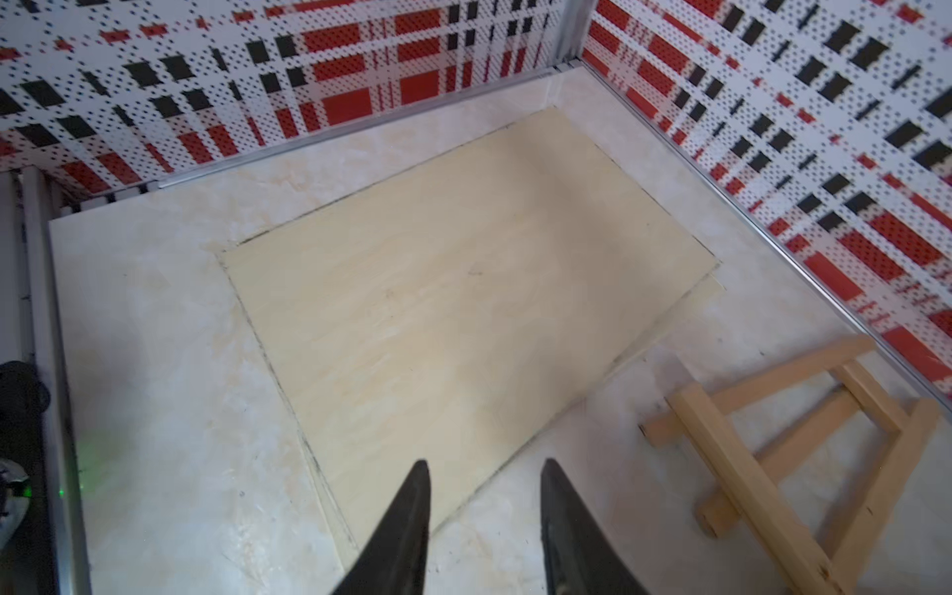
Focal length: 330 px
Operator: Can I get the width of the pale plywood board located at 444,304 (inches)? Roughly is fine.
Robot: 12 inches
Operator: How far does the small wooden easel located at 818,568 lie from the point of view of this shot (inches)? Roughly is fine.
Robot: 9 inches
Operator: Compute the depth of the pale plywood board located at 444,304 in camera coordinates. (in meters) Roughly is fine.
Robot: 0.33 meters
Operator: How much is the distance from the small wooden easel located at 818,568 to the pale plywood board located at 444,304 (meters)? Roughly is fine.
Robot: 0.34 meters
